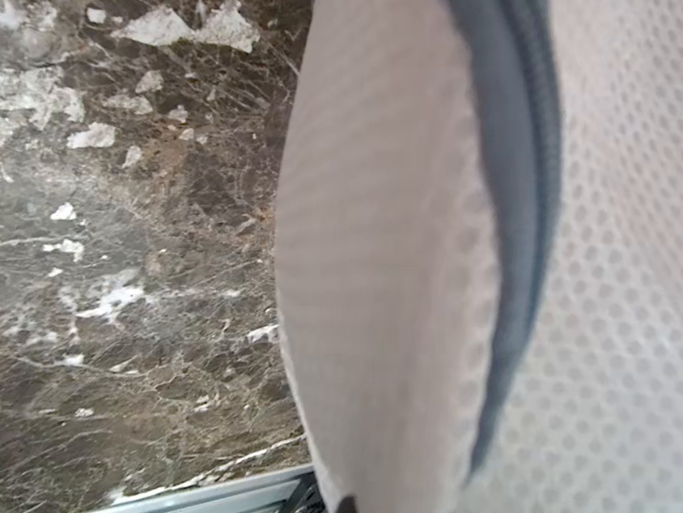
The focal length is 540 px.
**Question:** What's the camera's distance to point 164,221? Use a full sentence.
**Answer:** The distance between the lens and point 164,221 is 22.9 cm.

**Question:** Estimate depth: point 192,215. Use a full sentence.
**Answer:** Seen from the camera, point 192,215 lies at a depth of 23.4 cm.

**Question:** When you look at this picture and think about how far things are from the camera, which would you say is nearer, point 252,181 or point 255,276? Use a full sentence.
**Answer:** Between point 252,181 and point 255,276, the one that comes first in depth is point 252,181.

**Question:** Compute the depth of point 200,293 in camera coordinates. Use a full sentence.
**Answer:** In this image, the depth of point 200,293 is roughly 26.6 cm.

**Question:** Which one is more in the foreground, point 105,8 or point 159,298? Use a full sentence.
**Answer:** Checking point 105,8 against point 159,298, the one with less depth is point 105,8.

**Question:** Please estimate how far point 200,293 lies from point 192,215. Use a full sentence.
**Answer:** The estimated distance from point 192,215 to point 200,293 is 4.6 cm.

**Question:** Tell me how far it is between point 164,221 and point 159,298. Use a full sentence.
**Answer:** A straight line from point 164,221 to point 159,298 would be 4.1 cm long.

